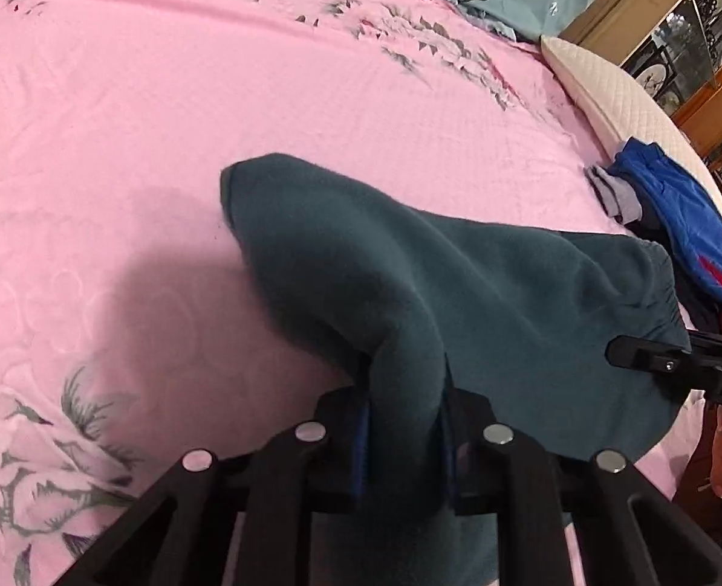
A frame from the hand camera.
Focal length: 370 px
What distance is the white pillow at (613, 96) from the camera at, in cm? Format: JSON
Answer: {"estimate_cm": 55.8}
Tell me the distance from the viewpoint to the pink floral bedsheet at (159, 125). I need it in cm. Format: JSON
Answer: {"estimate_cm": 16.6}
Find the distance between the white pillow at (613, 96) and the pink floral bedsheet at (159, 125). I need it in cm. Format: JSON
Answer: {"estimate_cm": 80.3}
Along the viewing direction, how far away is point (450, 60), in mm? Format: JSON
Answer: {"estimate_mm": 385}
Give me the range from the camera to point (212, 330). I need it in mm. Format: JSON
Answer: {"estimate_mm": 135}
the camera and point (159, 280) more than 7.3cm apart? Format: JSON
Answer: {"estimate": true}
